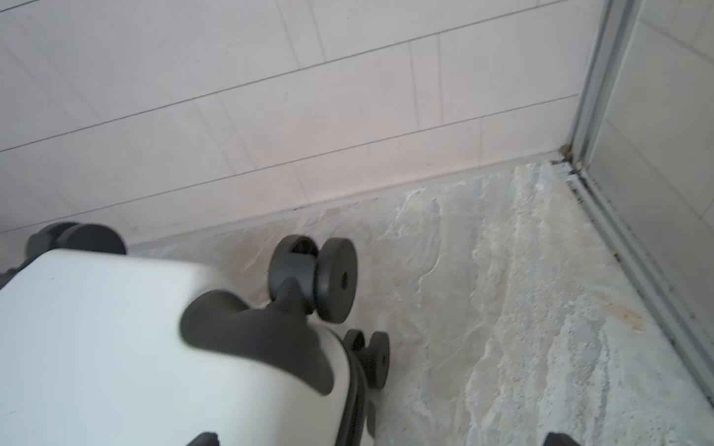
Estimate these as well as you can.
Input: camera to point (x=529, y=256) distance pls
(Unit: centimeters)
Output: 40 centimeters
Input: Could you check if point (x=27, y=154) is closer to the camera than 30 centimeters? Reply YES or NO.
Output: NO
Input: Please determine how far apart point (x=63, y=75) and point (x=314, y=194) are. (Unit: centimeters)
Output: 33 centimeters
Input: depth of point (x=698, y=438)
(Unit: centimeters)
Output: 25 centimeters
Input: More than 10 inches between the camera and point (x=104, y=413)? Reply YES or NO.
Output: NO
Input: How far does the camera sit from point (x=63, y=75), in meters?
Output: 0.44 meters
